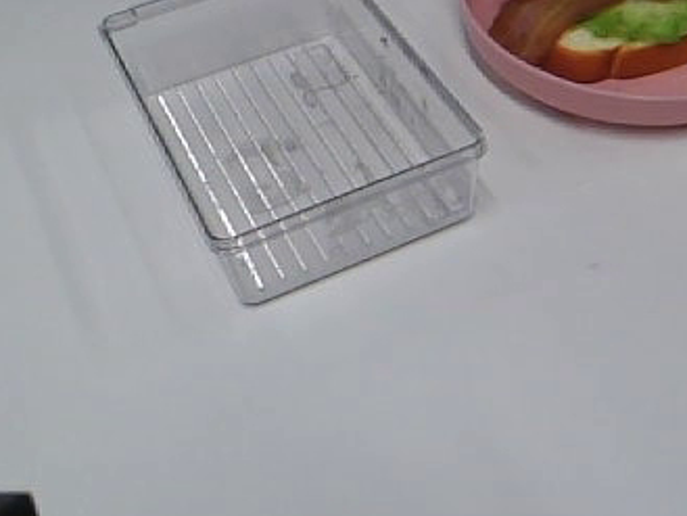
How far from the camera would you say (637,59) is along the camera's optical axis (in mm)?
539

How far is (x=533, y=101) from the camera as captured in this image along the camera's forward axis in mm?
551

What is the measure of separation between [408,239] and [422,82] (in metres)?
0.080

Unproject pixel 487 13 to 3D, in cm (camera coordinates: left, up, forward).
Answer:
(-8.3, 14.0, 59.0)

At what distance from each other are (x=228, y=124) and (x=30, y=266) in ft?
0.423

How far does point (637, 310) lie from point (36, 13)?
1.353 ft

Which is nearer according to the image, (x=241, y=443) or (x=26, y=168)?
(x=241, y=443)

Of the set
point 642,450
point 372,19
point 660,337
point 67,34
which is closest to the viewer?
point 642,450

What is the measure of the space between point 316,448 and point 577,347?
0.120m

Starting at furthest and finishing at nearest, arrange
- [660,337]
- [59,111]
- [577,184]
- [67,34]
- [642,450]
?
[67,34]
[59,111]
[577,184]
[660,337]
[642,450]

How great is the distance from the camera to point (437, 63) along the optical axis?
0.580m

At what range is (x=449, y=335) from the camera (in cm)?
45.1

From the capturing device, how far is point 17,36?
0.636 meters

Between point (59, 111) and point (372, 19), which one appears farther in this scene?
point (59, 111)

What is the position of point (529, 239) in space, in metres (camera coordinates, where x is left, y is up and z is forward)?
(-0.088, 0.009, 0.484)

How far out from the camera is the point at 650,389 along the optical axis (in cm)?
41.9

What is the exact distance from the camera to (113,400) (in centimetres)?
44.8

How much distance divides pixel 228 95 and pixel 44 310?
0.165 meters

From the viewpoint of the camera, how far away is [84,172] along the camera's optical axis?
54.8 cm

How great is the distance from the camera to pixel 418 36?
599 millimetres

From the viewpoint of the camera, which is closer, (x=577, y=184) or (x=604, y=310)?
(x=604, y=310)

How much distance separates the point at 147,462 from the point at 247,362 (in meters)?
0.060

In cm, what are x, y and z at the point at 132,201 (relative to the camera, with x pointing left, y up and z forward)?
(10.5, 2.8, 53.0)
